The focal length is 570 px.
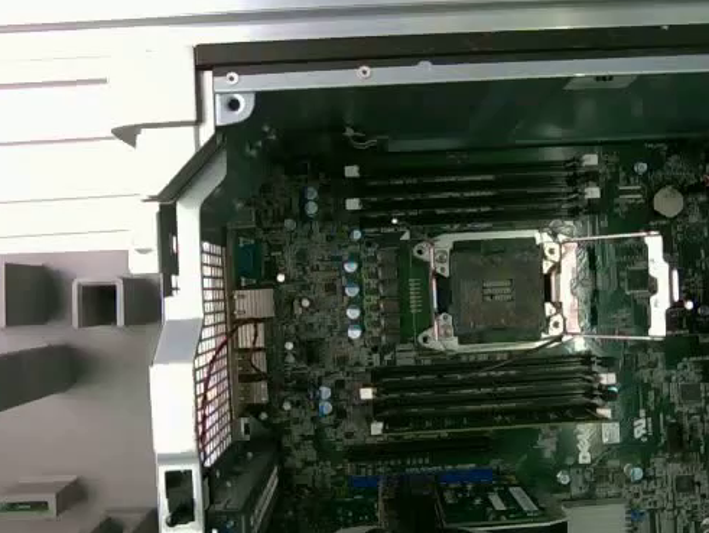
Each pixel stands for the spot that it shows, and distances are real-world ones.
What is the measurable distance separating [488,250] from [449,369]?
0.079 meters

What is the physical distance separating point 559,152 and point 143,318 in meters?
0.286

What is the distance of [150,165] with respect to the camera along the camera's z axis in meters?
0.219

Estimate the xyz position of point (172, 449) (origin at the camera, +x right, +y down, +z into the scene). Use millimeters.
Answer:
(-67, 67, 211)

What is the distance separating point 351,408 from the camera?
14.16 inches

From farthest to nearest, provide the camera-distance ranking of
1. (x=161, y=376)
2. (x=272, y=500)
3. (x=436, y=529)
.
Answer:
(x=272, y=500), (x=161, y=376), (x=436, y=529)

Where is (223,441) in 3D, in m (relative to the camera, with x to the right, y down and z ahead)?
(-0.068, 0.091, 0.299)

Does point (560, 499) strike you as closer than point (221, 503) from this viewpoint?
No

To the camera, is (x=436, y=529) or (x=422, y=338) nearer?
(x=436, y=529)

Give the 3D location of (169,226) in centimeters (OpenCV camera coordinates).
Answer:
(-7.4, -1.6, 23.1)

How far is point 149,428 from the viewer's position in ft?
1.229

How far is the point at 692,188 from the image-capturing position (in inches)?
14.22

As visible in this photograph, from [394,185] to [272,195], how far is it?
7.8 centimetres

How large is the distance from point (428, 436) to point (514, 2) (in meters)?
0.297

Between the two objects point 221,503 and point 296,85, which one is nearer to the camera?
point 296,85

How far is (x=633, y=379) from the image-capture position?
0.358m

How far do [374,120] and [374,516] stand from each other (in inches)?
9.18

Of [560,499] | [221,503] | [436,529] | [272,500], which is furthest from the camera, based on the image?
[560,499]

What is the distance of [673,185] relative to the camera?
14.32 inches

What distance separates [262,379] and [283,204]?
0.110 m

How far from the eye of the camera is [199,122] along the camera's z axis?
0.716ft

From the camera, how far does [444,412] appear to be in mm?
356

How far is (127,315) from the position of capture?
0.344 metres
